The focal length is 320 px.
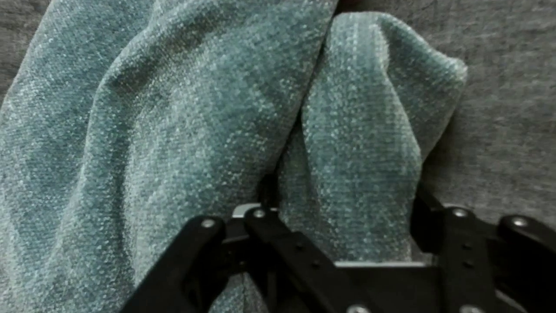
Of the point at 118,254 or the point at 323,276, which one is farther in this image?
the point at 118,254

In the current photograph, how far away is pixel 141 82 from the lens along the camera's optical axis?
18.3 cm

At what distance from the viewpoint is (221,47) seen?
0.157 meters

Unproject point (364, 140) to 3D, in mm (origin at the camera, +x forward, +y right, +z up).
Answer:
(141, 37, 8)

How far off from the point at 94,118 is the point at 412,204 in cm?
17.7

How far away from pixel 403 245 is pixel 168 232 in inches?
4.07

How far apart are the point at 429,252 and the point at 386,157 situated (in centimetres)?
4.3

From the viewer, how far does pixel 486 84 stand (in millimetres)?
164

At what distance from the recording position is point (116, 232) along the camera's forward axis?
0.175 m

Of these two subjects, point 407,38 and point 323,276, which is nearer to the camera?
point 323,276

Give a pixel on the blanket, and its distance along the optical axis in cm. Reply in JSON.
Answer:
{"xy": [361, 130], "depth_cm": 14.1}

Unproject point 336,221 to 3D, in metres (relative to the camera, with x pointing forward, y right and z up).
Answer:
(0.142, 0.025, -0.028)

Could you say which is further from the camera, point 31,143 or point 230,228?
point 31,143

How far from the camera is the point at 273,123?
15.0cm

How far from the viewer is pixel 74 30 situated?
0.724 feet

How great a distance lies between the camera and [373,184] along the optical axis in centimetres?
13.9

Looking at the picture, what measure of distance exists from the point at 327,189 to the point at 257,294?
0.065 metres

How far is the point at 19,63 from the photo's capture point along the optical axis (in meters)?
0.332
